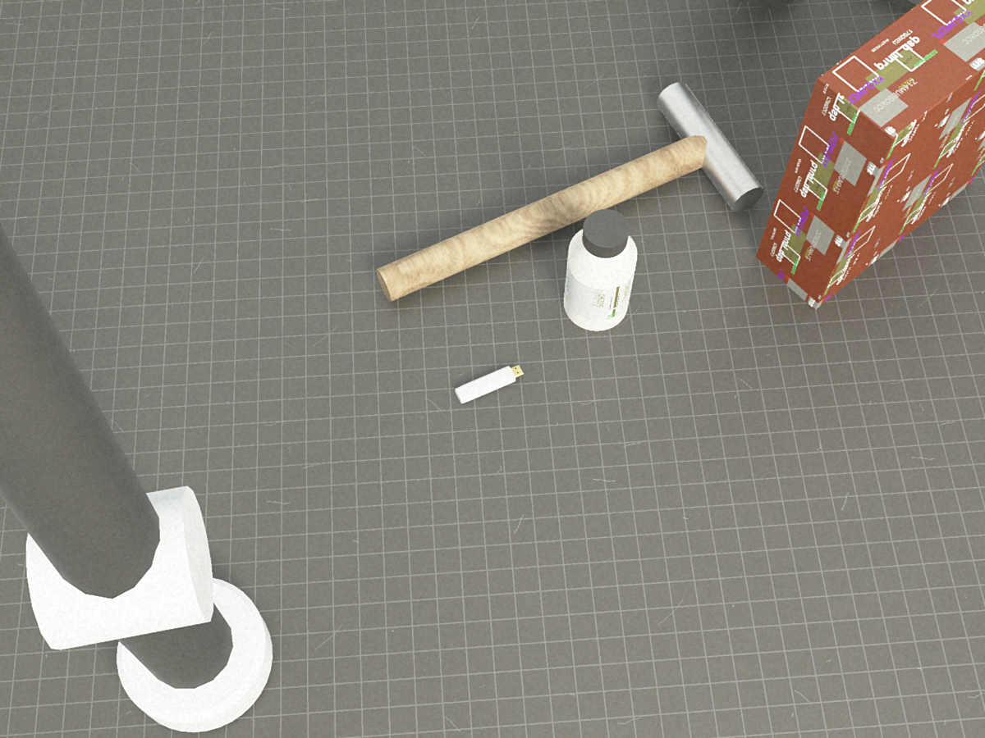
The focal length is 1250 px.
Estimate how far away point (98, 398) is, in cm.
86.1
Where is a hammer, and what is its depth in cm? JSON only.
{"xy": [589, 198], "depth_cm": 90.8}
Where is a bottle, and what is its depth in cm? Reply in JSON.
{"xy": [600, 271], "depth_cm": 82.2}
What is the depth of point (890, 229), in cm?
87.0
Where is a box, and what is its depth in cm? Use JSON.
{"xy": [881, 148], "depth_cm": 73.0}
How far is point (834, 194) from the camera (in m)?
0.792
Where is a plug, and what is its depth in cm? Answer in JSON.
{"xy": [487, 383], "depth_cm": 85.8}
